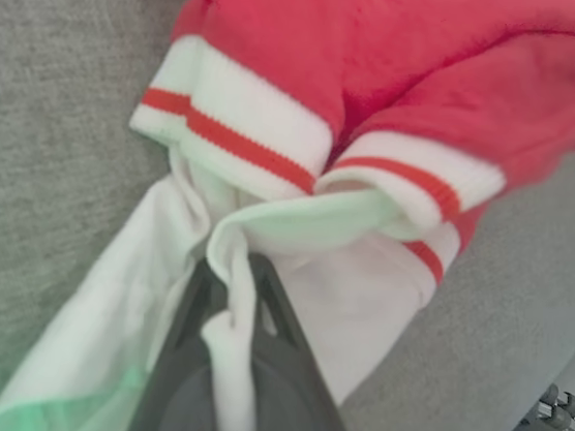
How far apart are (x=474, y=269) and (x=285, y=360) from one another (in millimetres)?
109

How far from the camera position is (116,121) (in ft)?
0.299

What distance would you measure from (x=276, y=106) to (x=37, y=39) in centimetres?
4.3

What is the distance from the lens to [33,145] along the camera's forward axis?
8.1cm

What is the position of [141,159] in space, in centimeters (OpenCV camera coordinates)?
(-2.7, -1.0, 9.3)

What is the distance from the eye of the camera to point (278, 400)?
0.221ft

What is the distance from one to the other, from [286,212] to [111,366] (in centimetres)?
3.7

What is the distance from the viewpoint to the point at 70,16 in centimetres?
8.8

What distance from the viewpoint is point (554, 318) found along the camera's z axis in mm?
201

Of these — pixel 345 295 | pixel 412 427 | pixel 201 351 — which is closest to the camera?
pixel 201 351

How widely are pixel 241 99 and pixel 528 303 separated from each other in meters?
0.144

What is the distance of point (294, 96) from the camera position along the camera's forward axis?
0.090 metres

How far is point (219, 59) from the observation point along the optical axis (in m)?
0.088

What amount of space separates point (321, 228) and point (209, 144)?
0.025m

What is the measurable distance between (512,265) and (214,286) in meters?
0.132

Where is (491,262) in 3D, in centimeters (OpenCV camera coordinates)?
(6.5, 1.5, 17.2)

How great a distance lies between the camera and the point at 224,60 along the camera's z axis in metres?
0.088

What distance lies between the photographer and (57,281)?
0.268 feet

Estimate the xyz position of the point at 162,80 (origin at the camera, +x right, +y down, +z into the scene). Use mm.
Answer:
(-24, -26, 96)

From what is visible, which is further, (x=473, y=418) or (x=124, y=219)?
(x=473, y=418)

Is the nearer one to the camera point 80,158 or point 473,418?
point 80,158

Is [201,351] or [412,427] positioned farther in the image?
[412,427]

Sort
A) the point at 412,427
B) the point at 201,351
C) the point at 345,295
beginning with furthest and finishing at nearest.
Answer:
the point at 412,427 > the point at 345,295 > the point at 201,351
